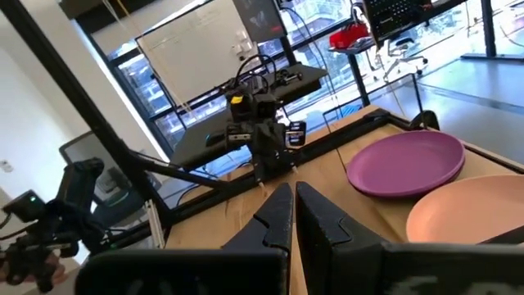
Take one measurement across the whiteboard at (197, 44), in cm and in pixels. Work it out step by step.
Physical size: about 81.5 cm
Opposite edges: (182, 16), (218, 84)
Size in pixels = sqrt((218 - 182)^2 + (84 - 16)^2) = 77 px
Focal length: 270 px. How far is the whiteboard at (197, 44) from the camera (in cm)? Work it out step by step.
Depth = focal length * physical size / size in pixels = 270 * 81.5 / 77 = 285.8 cm
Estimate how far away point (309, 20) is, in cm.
327.3
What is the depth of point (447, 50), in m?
3.32
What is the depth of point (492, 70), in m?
2.52
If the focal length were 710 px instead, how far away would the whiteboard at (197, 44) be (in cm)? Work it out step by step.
Depth = focal length * physical size / size in pixels = 710 * 81.5 / 77 = 751.5 cm
